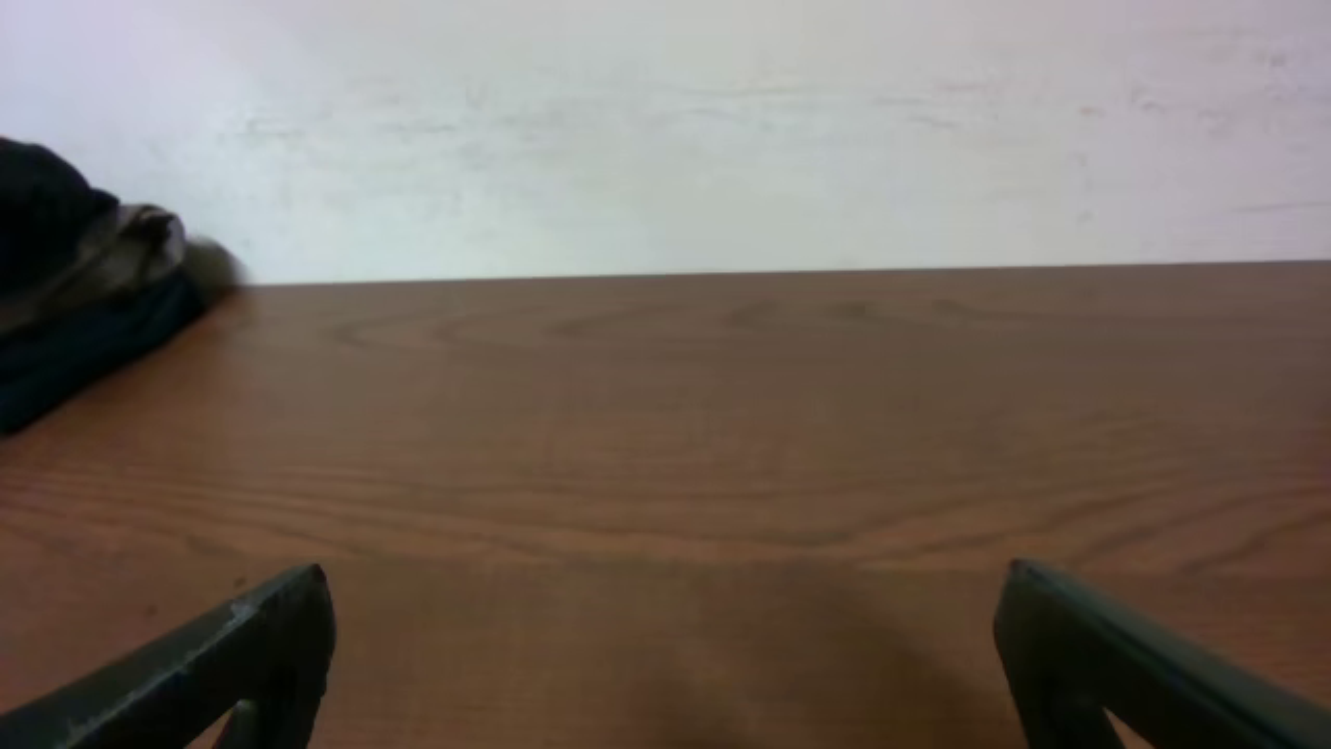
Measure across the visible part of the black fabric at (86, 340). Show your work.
Actual span ≈ 4.9 cm
Endpoints: (71, 315), (106, 374)
Span in the image = √((106 - 71)² + (374 - 315)²) = 69 px
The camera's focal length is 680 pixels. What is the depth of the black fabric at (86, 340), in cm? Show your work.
Distance = focal length × actual span / span in the image = 680 × 4.9 / 69 = 48.3 cm
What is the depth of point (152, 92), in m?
0.581
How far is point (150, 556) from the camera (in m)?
0.350
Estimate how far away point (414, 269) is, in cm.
63.8
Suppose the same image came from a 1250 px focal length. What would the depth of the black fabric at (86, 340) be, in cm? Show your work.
Distance = focal length × actual span / span in the image = 1250 × 4.9 / 69 = 88.8 cm
